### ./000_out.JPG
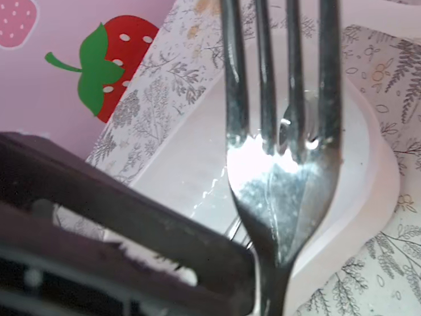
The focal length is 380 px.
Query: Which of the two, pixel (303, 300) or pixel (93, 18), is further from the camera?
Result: pixel (93, 18)
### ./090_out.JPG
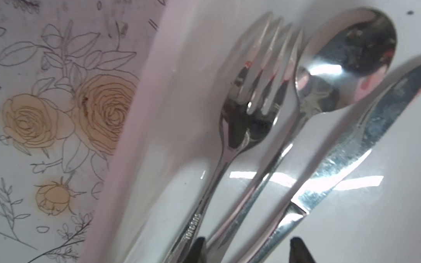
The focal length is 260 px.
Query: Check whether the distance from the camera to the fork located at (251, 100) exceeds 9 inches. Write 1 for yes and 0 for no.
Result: 0
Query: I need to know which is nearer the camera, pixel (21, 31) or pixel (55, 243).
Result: pixel (21, 31)
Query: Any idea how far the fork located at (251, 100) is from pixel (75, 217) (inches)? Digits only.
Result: 4.5
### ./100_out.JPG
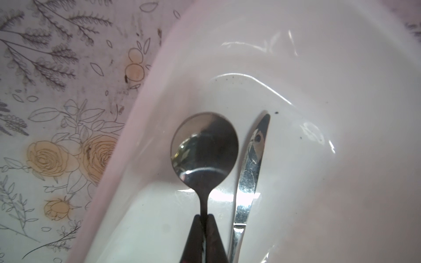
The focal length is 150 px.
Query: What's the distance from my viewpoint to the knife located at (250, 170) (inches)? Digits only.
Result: 4.8
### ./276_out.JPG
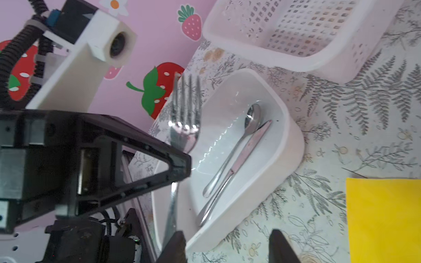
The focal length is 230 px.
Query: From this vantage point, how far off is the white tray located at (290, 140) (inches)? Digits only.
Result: 9.6
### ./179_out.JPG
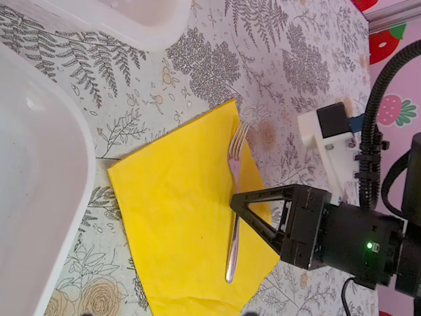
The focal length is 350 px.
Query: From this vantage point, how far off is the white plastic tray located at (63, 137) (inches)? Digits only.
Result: 8.5
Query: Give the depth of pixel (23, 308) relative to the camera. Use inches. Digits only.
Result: 7.3
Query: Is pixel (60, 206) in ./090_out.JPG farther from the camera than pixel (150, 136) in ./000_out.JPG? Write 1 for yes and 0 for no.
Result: 0
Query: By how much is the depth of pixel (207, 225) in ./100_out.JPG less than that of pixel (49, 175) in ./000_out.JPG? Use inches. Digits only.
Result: 1.0
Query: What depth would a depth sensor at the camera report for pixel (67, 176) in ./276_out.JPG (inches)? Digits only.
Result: 6.4
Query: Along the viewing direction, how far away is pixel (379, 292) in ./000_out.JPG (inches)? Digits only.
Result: 9.0
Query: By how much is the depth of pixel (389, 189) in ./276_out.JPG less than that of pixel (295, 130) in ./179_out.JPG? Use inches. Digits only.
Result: 12.8
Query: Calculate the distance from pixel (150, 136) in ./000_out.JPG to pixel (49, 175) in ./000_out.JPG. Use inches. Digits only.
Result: 15.0
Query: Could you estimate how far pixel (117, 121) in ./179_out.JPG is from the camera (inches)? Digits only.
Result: 11.7
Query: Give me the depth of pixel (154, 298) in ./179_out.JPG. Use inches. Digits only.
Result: 12.4
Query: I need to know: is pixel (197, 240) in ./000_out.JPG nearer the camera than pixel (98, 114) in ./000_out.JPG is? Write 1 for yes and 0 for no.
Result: 1
